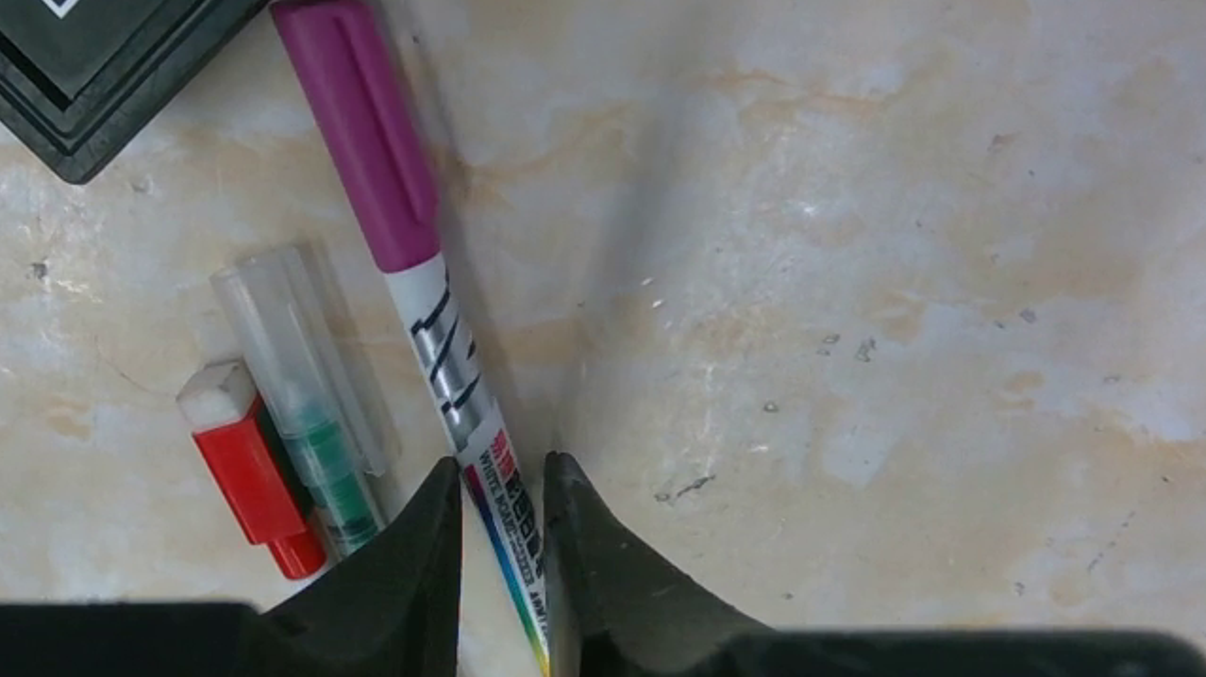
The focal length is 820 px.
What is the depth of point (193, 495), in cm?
15.4
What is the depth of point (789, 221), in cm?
13.5
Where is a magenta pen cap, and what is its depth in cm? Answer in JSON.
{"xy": [331, 33], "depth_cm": 11.3}
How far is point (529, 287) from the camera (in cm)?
13.9
